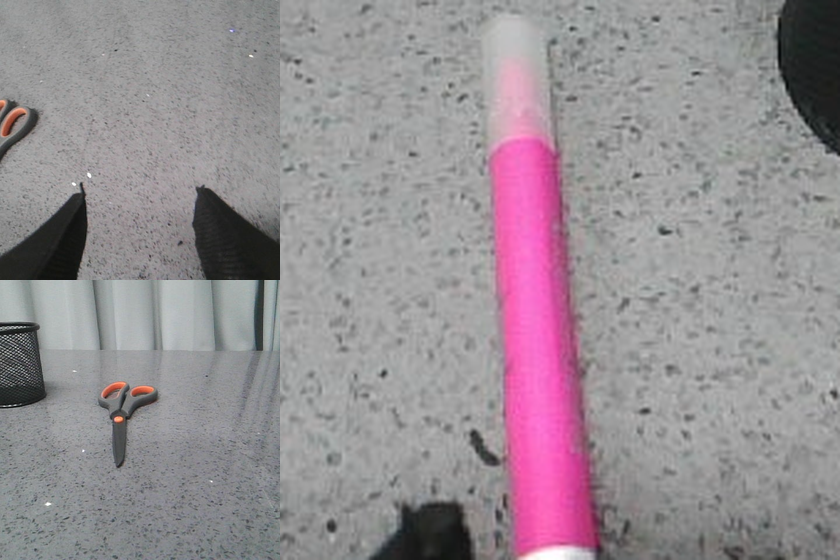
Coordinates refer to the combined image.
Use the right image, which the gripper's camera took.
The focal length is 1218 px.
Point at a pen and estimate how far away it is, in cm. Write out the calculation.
Pixel: (536, 338)
Edge pixels: (501, 307), (570, 301)
Size in pixels = √((570 - 501)² + (307 - 301)²) = 69 px
True size ≈ 1.4 cm
Depth = focal length × true size / size in pixels = 1218 × 1.4 / 69 = 24.7 cm
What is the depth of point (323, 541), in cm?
23.9
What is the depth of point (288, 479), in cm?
24.4
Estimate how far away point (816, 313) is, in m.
0.270
